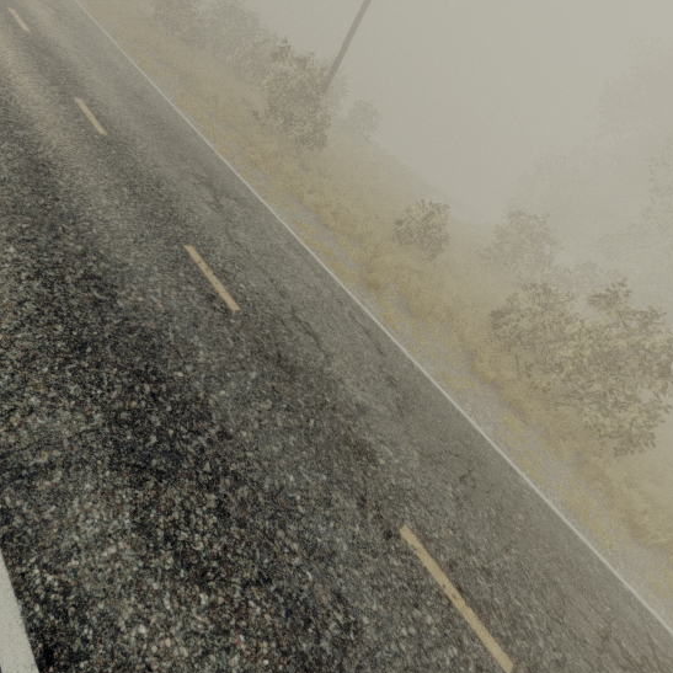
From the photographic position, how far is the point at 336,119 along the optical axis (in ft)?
106

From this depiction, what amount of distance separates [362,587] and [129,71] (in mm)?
16536

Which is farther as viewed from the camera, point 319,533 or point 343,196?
point 343,196

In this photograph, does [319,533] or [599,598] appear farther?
[599,598]

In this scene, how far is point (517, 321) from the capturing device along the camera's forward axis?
11515 mm

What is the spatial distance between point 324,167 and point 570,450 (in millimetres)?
14976

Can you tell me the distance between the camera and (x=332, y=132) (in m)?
25.7

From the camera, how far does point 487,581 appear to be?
5.10 m

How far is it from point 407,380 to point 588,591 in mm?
4220

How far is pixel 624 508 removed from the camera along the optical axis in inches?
342

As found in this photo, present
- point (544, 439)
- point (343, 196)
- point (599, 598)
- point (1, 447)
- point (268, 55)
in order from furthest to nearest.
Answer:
point (268, 55) > point (343, 196) > point (544, 439) > point (599, 598) > point (1, 447)

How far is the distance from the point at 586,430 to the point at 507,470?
4584 millimetres

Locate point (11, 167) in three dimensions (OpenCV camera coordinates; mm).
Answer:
(-5274, -2743, 6316)

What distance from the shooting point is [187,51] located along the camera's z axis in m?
21.2

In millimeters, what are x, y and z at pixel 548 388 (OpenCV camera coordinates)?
(5079, 1229, 9510)

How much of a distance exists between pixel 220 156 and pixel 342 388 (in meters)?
9.07

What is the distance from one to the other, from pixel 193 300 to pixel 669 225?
17.8 meters

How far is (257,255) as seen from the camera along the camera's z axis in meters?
8.33

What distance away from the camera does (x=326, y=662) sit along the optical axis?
3.54 m

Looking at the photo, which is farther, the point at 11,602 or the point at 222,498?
the point at 222,498

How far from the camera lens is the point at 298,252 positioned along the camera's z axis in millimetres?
9609

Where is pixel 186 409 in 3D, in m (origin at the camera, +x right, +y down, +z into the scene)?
(-1.79, 0.86, 4.69)

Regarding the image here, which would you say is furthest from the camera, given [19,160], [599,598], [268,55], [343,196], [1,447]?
[268,55]
